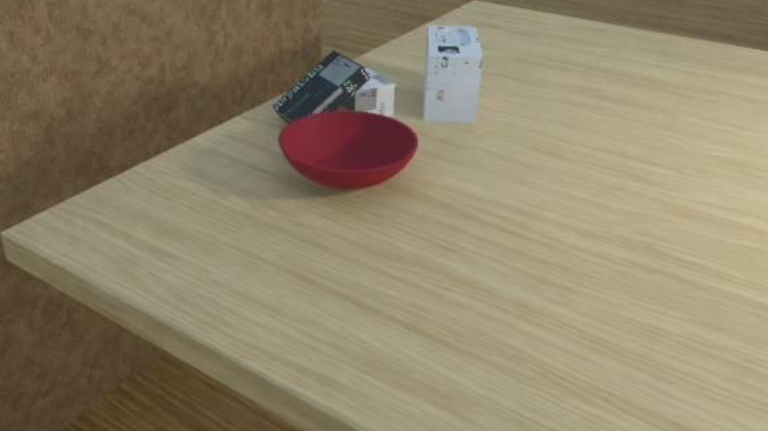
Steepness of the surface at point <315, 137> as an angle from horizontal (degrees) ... 50 deg
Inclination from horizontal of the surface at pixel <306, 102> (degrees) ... 33 deg
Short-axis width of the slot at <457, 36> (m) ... 0.028 m
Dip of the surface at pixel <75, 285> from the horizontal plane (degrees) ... 90 deg
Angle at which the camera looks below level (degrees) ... 32 deg
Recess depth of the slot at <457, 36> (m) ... 0.004 m
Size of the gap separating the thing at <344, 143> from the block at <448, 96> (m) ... 0.086 m
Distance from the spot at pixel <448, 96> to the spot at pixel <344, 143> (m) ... 0.138 m
